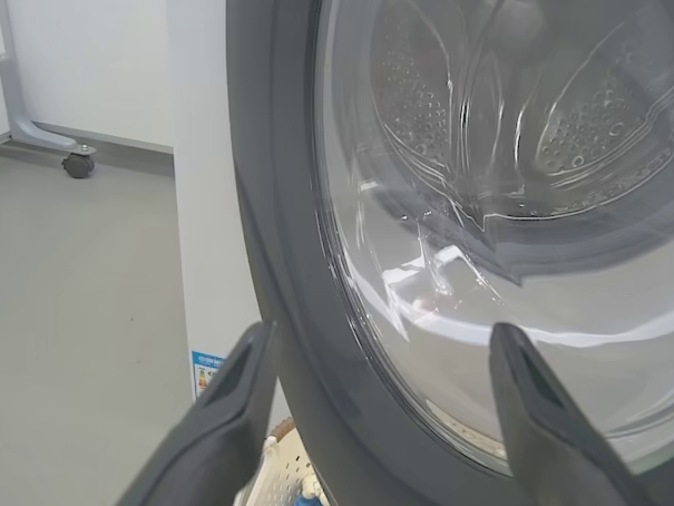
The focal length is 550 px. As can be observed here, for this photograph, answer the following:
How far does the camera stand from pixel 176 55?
424mm

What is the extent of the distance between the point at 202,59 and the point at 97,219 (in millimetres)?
729

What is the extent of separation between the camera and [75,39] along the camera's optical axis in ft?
3.598

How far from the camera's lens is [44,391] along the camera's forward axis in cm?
69.7

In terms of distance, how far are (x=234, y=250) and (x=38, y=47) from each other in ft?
2.946

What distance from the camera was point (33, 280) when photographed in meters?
0.884

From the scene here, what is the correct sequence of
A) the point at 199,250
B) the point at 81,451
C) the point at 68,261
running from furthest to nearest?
the point at 68,261
the point at 81,451
the point at 199,250

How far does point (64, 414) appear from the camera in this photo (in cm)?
66.9

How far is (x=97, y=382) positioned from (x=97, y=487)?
6.26 inches

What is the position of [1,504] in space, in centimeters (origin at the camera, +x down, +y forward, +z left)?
(25.5, 56.7, 33.9)

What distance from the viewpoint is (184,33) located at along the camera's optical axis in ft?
1.357

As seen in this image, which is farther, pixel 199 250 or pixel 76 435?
pixel 76 435

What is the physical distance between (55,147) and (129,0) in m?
0.391

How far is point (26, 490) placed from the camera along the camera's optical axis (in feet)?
1.907

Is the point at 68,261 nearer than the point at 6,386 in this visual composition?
No

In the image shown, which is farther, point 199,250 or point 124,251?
point 124,251

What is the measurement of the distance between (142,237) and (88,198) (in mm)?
193

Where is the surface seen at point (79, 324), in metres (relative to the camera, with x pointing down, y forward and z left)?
(0.104, 0.806, 0.366)

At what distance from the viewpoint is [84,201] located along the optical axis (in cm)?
110.9

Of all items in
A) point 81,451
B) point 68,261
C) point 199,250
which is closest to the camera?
point 199,250

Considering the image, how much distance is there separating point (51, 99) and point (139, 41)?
26.0 centimetres

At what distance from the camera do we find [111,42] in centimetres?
108.4

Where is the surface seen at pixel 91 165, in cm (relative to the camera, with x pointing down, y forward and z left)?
(-18.4, 120.2, 51.8)
